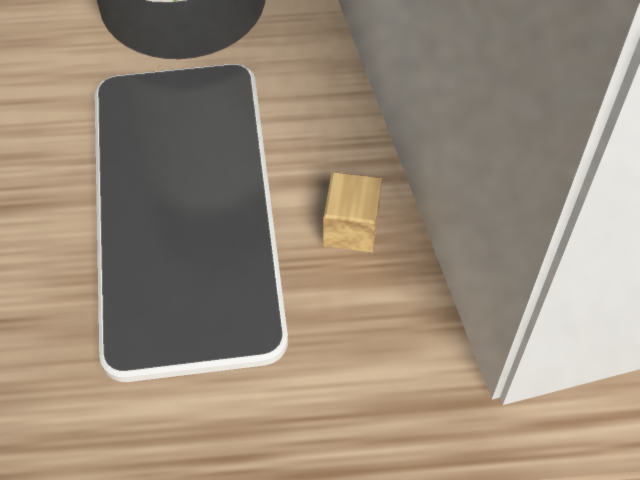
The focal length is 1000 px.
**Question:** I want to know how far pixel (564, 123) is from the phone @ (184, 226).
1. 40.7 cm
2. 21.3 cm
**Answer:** 2.

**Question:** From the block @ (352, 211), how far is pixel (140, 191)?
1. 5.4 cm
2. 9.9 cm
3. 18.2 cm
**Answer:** 2.

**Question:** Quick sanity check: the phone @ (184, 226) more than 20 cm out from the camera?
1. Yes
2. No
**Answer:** 1.

